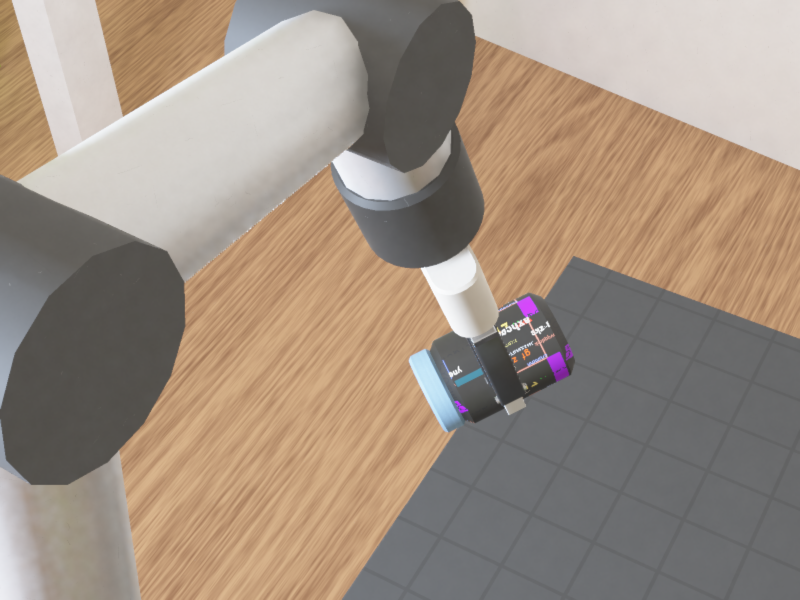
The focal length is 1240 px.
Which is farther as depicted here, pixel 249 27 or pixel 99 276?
pixel 249 27

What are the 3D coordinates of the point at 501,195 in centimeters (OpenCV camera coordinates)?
(22.3, -23.0, 273.7)

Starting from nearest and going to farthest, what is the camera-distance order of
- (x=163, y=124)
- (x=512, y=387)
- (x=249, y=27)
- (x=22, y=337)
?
(x=22, y=337) < (x=163, y=124) < (x=249, y=27) < (x=512, y=387)

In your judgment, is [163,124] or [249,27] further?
[249,27]

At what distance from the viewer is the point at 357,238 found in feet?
8.716

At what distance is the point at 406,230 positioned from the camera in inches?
24.20

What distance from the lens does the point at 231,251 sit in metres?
2.640

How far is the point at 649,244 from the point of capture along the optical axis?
2620mm

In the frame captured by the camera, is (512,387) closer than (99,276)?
No

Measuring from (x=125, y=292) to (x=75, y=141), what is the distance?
2436 millimetres

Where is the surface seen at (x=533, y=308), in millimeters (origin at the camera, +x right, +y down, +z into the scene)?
(85, 5, 795)

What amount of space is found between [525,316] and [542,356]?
0.028 meters

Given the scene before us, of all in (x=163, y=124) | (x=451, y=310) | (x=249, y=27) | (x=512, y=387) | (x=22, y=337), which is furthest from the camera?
(x=512, y=387)

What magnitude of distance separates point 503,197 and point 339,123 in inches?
89.00

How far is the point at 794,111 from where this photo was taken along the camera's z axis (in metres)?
2.682

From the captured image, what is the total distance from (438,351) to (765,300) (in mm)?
1844

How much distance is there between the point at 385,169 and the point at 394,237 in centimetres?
5.4

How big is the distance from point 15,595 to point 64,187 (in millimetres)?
141

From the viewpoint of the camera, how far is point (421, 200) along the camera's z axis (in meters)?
0.597

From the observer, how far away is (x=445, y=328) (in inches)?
97.38

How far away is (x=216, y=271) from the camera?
260.1 centimetres

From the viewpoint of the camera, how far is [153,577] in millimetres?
2106

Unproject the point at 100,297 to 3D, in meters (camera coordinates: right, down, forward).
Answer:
(-0.084, -0.001, 0.347)
